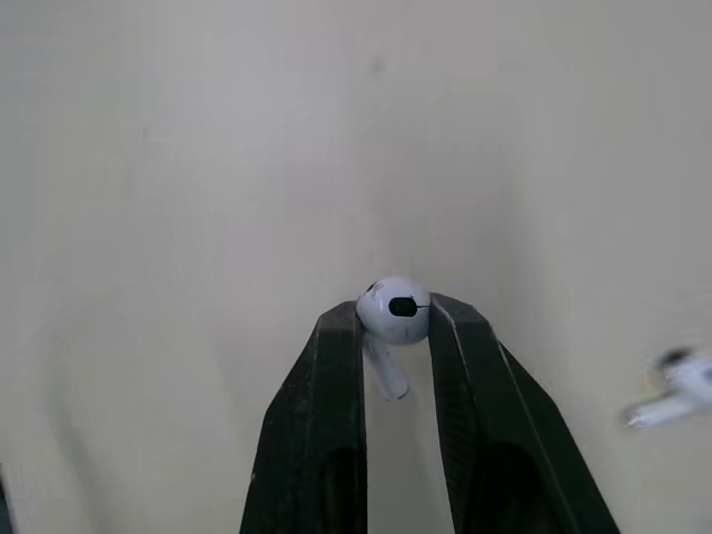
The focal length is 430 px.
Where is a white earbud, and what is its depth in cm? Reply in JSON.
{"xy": [685, 369], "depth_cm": 15.0}
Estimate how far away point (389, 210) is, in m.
0.14
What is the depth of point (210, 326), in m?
0.14
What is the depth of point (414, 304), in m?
0.09
